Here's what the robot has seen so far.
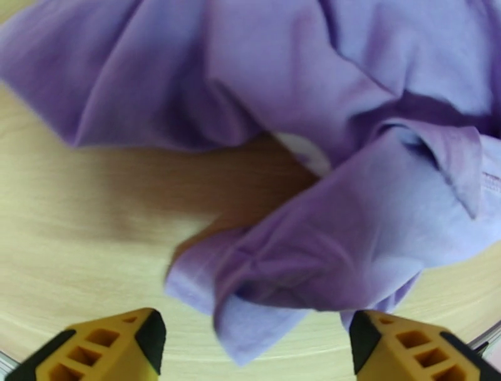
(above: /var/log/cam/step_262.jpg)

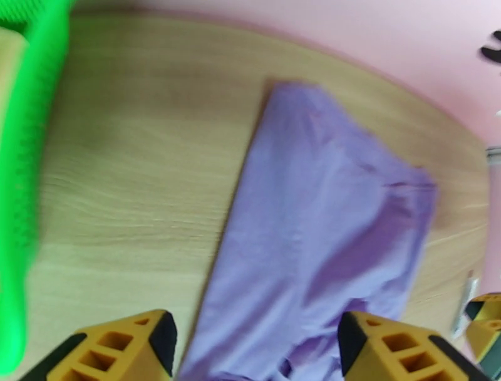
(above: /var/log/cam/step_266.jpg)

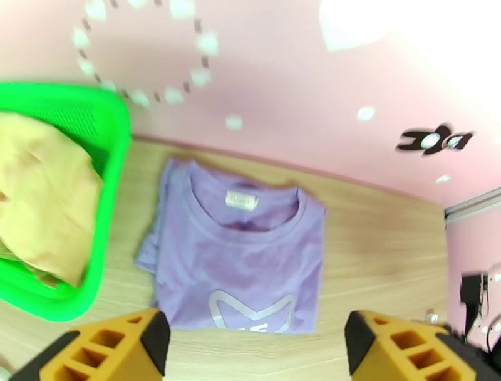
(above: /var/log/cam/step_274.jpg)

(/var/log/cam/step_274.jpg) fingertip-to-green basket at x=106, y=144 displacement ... 20.0 centimetres to the left / 0.4 centimetres up / 24.8 centimetres forward
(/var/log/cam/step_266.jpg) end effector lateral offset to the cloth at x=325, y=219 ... 5.5 centimetres to the right
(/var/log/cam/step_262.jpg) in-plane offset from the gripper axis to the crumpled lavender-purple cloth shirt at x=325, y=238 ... 1.8 centimetres to the right / 3.9 centimetres up
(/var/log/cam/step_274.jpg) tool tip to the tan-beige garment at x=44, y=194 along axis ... 15.0 centimetres
